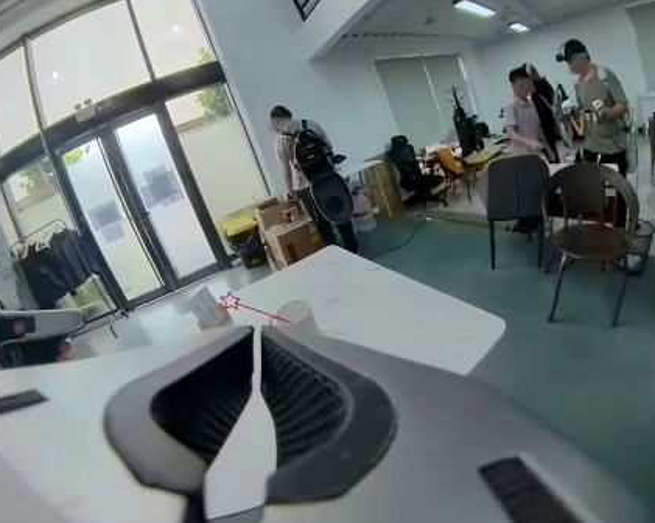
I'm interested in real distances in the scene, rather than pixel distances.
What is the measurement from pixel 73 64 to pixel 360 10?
3.764 metres

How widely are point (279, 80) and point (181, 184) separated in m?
1.955

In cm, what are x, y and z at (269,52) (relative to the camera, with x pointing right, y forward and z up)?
(-61.1, 231.4, 277.3)

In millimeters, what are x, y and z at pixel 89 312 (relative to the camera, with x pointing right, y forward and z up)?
(-3350, 2355, -947)

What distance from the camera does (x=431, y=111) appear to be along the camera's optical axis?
164.02 inches

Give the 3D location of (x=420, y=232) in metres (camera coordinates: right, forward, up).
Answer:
(1.008, 2.556, 0.284)

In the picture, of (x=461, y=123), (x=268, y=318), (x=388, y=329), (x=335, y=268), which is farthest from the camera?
(x=461, y=123)

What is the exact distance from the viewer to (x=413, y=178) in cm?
369.6

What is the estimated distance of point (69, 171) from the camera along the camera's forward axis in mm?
1699

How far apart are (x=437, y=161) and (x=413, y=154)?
1.370ft

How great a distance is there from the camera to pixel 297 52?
248.9cm

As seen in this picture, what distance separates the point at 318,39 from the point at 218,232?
293.9 centimetres

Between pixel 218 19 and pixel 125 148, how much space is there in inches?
86.72

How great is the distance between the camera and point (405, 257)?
2250 mm

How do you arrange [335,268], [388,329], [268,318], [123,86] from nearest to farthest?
[388,329] < [268,318] < [335,268] < [123,86]

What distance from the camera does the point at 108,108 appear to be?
1.679m

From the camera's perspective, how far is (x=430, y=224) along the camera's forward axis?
264.4 centimetres

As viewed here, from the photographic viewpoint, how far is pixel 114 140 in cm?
189.5

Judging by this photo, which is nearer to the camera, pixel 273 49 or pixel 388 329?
pixel 388 329

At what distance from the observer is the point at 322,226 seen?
2.396 metres

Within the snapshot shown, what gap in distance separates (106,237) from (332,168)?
2987 mm

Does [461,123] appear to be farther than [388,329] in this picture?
Yes

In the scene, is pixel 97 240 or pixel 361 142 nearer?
pixel 97 240
